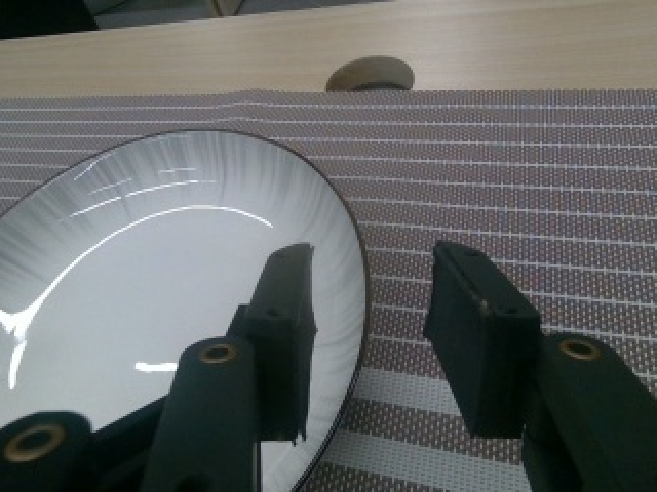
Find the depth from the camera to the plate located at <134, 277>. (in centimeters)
20.2 cm.

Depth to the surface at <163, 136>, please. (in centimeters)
20.8 cm.

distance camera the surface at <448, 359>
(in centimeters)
9.0 cm.

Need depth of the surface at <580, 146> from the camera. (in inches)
7.8 in.

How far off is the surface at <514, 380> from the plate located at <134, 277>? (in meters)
0.175 m.

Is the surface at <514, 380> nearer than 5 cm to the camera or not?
No.

